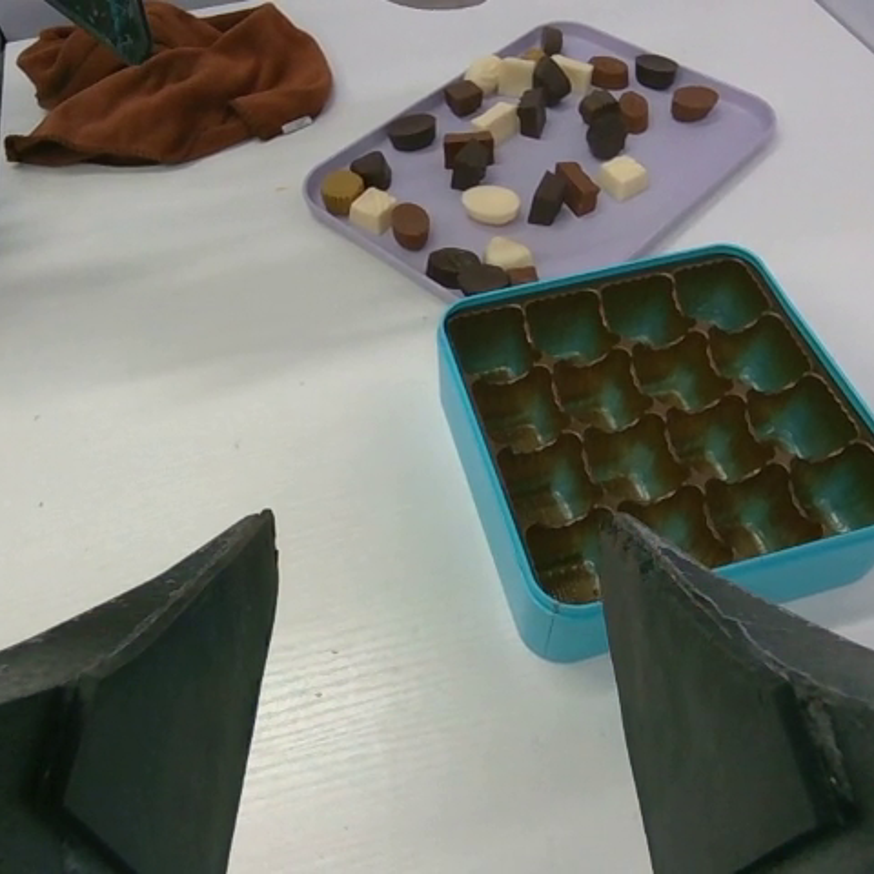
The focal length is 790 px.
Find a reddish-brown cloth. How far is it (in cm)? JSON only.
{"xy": [230, 81], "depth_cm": 61.0}
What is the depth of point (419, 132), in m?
0.564
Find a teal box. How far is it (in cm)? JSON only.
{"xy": [654, 401], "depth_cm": 38.5}
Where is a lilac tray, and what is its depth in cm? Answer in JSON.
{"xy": [691, 155], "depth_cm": 56.8}
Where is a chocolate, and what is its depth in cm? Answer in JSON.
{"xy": [654, 68], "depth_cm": 60.7}
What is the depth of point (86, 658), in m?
0.080
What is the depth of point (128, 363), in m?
0.473
